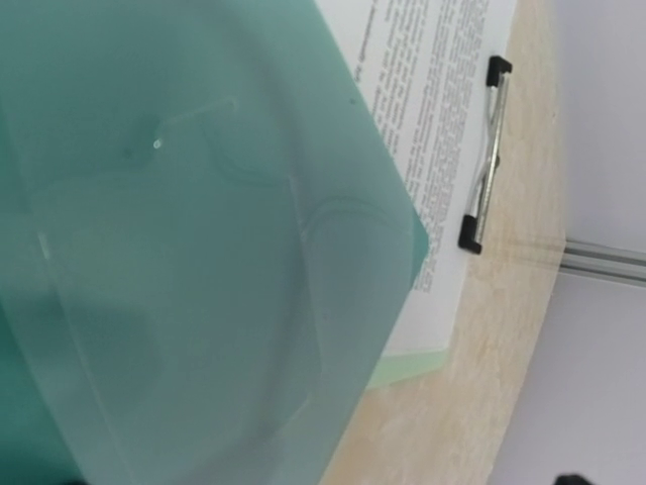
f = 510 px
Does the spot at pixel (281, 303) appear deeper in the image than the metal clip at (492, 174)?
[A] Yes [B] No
B
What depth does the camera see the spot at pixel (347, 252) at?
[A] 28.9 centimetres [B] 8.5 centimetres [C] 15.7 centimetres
C
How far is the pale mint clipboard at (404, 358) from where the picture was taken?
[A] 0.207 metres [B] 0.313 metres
A
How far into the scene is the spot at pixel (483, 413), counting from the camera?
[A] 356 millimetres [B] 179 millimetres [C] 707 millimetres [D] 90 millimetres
A
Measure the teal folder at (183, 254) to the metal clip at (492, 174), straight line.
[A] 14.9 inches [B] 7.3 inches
B
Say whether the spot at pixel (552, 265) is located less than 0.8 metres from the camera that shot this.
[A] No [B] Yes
B
